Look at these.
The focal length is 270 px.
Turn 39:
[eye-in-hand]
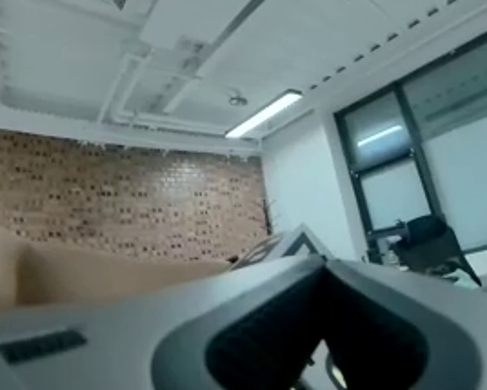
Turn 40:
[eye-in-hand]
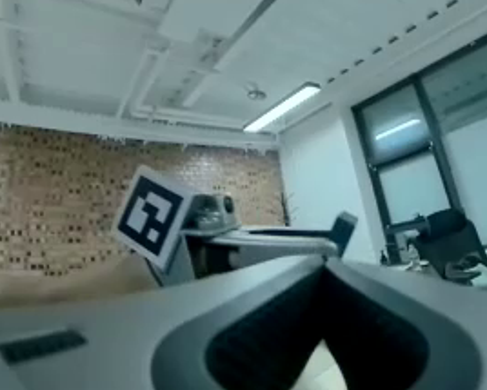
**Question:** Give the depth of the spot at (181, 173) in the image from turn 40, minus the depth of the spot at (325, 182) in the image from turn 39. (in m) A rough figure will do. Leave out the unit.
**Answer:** 0.5

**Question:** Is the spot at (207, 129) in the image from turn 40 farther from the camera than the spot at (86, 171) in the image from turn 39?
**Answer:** Yes.

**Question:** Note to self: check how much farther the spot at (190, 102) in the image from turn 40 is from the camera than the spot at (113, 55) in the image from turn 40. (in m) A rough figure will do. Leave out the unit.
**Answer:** 0.9

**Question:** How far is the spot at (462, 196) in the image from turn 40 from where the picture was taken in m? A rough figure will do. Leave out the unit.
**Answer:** 2.3

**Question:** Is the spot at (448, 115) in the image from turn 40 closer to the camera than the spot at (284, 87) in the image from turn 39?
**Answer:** Yes.

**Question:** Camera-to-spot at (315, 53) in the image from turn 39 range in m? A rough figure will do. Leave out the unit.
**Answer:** 2.5

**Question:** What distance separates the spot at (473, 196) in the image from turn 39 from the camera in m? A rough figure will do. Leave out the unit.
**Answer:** 2.2

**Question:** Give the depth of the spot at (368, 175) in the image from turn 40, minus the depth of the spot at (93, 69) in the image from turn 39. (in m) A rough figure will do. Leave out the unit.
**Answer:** 0.6

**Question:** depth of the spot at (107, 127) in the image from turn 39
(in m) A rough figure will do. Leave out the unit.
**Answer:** 3.5

